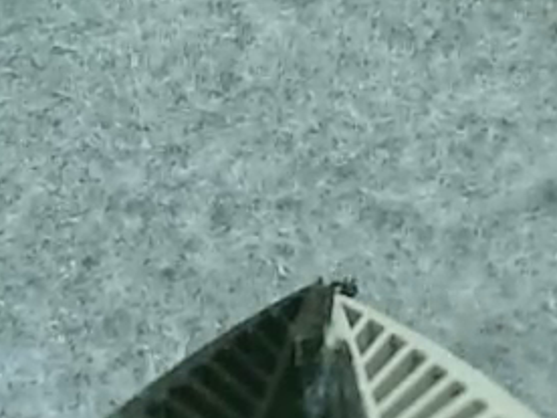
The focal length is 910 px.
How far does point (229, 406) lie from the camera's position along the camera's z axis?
0.107 m

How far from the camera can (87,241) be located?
17.4 centimetres

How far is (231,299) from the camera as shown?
0.163 metres

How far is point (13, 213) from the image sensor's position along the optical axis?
18.0cm

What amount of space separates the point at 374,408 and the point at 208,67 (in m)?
0.087

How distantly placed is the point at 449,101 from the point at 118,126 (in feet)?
0.209

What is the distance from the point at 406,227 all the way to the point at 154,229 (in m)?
0.047

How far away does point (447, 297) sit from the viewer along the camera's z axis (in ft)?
0.494

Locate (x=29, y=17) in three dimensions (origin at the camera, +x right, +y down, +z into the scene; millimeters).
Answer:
(-50, -39, 187)

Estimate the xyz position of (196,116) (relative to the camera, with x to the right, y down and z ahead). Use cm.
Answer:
(-1.5, -1.7, 17.1)

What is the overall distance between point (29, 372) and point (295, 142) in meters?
0.065

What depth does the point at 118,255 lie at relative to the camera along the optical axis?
172mm

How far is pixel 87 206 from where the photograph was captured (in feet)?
0.575

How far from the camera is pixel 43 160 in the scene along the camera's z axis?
18.0 cm

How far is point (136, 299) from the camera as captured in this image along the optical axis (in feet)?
0.554

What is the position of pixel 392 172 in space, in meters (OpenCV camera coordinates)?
(0.020, -0.006, 0.157)

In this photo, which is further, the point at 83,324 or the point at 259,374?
the point at 83,324

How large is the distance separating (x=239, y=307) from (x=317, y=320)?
37mm

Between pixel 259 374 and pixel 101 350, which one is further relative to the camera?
pixel 101 350

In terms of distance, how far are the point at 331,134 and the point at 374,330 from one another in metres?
0.051
